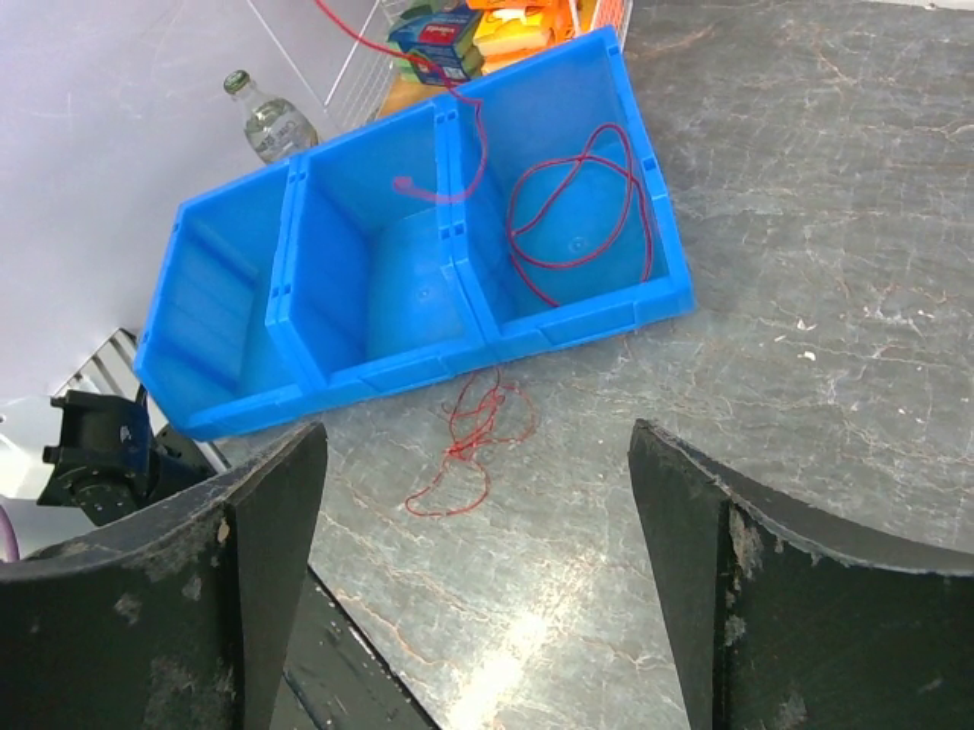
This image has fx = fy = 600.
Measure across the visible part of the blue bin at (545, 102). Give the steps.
True size: about 14.8 cm
Edge pixels: (454, 228), (658, 166)
Size in the image = sqrt((658 - 454)^2 + (228 - 166)^2) = 213 px
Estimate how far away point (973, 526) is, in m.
0.33
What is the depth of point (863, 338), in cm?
40.0
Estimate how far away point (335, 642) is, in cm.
43.8
